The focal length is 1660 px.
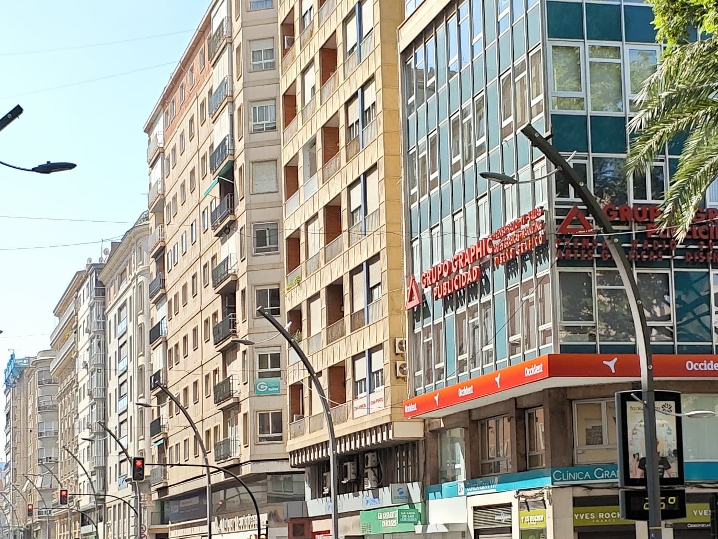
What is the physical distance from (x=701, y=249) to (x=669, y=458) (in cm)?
1738

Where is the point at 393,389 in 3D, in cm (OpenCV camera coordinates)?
(116, 396, 5473)

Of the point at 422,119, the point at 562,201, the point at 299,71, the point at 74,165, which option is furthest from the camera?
the point at 299,71

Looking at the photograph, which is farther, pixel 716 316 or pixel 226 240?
pixel 226 240

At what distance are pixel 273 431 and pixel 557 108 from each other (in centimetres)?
3040

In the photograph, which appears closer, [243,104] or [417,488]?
[417,488]

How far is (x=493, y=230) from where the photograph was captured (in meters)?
46.1

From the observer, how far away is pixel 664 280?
1738 inches

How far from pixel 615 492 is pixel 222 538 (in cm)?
3717

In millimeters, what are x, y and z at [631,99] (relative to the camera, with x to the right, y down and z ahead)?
(7254, -4514, 44306)

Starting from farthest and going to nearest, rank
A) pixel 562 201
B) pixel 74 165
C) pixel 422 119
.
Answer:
pixel 422 119, pixel 562 201, pixel 74 165

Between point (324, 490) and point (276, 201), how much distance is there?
1313cm

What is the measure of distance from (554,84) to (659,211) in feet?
15.0

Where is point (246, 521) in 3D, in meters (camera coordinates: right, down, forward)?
(-5.11, 11.42, 74.79)

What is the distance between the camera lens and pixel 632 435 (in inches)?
1748

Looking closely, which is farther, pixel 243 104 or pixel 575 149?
pixel 243 104

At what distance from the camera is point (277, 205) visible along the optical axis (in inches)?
2800

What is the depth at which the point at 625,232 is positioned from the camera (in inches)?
1723

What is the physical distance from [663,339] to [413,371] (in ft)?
36.3

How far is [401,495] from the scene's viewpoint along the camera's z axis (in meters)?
56.3

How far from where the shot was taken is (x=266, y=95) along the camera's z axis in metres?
71.7

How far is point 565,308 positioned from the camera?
43111mm

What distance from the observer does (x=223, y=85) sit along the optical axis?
7799 centimetres
